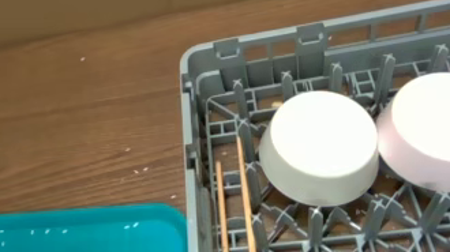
the white bowl at pixel x=318, y=146 width, estimated (metres) = 0.108
